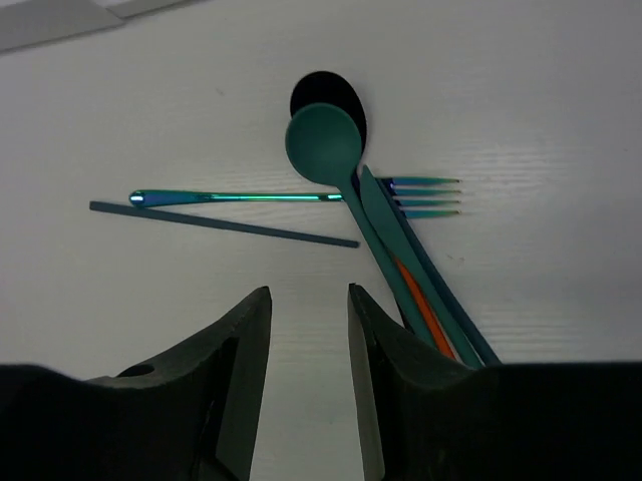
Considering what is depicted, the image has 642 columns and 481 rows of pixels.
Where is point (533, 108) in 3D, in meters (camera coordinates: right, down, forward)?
(0.111, -0.071, 0.207)

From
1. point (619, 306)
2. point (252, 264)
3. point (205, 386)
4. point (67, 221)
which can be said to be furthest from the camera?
point (67, 221)

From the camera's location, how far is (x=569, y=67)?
203mm

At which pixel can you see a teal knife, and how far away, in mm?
(401,252), 218 mm

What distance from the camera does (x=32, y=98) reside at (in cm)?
28.6

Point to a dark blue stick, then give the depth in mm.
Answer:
[222,223], 251 mm

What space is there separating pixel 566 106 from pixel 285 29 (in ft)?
0.538

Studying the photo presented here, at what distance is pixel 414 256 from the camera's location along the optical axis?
0.217m

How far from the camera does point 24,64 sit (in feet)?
0.936

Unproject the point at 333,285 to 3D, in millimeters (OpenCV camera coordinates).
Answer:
(6, 25, 237)

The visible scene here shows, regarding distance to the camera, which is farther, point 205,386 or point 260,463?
point 260,463

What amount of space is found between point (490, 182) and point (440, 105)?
51 millimetres

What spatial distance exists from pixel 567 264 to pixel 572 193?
0.119 ft

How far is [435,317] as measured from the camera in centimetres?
22.1

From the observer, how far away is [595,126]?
0.200 metres

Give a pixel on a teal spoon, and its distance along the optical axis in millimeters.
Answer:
[323,145], 220 millimeters

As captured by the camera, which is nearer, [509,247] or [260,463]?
[509,247]

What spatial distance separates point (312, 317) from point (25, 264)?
0.225m

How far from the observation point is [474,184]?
8.42 inches

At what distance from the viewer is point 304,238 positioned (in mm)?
238

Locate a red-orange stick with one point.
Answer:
(421,306)

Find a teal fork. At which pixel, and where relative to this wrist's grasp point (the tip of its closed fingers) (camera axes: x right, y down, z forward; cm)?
(252, 196), offset (-3.8, -4.8, 9.6)
